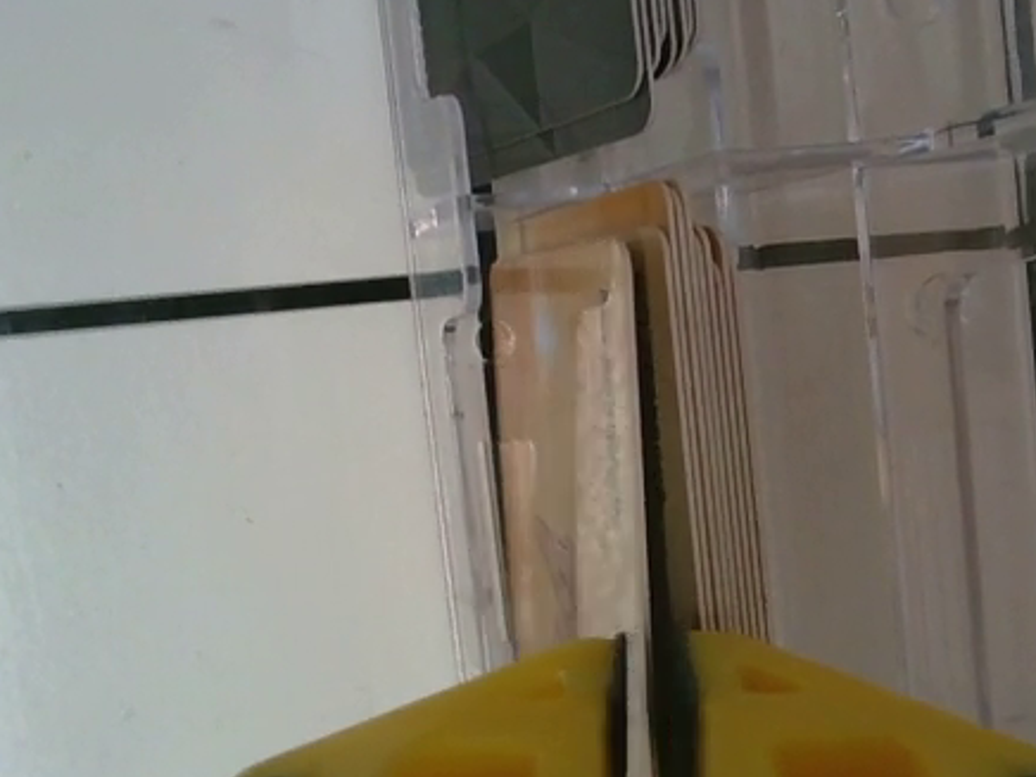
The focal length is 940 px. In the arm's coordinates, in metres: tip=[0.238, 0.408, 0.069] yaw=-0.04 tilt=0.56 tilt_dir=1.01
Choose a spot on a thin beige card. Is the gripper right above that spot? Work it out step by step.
Thin beige card: pixel (642, 592)
Where the gripper would land: (650, 681)
Gap right in the picture ≈ 0.000 m
Gap up in the picture ≈ 0.008 m
Picture right, in the arm's axes = (cos(yaw), sin(yaw)) = (cos(-0.04), sin(-0.04)) = (0.999, -0.040)
Picture up, in the arm's axes = (-sin(yaw), cos(yaw)) = (0.040, 0.999)
Move = gap right × picture right + gap up × picture up = 0.000 × (0.999, -0.040) + 0.008 × (0.040, 0.999) = (0.000, 0.008) m
New position = tip + move = (0.238, 0.408) + (0.000, 0.008) = (0.238, 0.416) m
Distance to move = √(0.000² + 0.008²) = 0.008 m
Lined up (within 0.02 m)? 0.008 < 0.02, so yes
